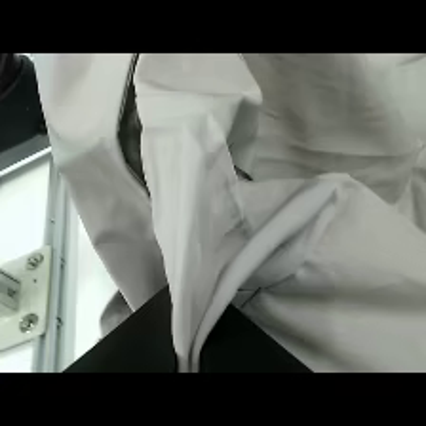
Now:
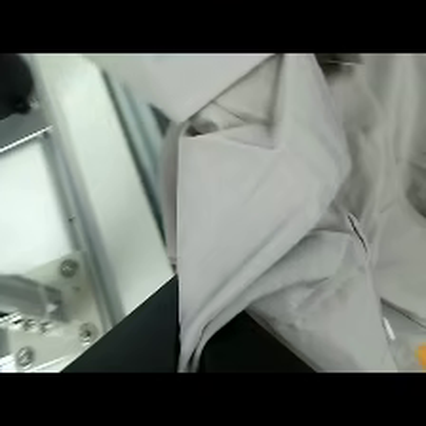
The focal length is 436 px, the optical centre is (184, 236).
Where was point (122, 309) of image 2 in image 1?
[69, 303]
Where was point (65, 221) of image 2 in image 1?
[47, 223]
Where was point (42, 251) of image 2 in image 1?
[20, 247]
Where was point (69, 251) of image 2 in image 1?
[41, 246]
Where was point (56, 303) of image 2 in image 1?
[11, 292]
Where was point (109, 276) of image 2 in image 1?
[67, 272]
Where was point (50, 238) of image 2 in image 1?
[30, 236]
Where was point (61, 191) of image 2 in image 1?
[52, 196]
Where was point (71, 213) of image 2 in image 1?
[53, 215]
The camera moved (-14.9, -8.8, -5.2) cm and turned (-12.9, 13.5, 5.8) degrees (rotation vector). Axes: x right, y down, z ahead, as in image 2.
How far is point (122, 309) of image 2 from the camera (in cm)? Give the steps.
Same point in image 1: (69, 303)
Lens distortion: small
With the camera's turn undone = (69, 303) rotated by (12.9, -13.5, -5.8) degrees = (-45, 223)
Disparity in x = -45 - 122 = -167 px
Pixels from centre = -45 - 184 = -229 px
Depth = (focal length * move right - pixels from centre * move ahead) / disparity = (436 * (-14.9) - (-229) * (-5.2)) / (-167) = (-6496.4 - 1190.8) / (-167) = -7687.2 / (-167) = 46.0 cm
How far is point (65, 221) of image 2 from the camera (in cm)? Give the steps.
Same point in image 1: (47, 223)
Lens distortion: small
With the camera's turn undone = (47, 223) rotated by (12.9, -13.5, -5.8) degrees = (-90, 137)
Disparity in x = -90 - 65 = -155 px
Pixels from centre = -90 - 184 = -274 px
Depth = (focal length * move right - pixels from centre * move ahead) / disparity = (436 * (-14.9) - (-274) * (-5.2)) / (-155) = (-6496.4 - 1424.8) / (-155) = -7921.2 / (-155) = 51.1 cm
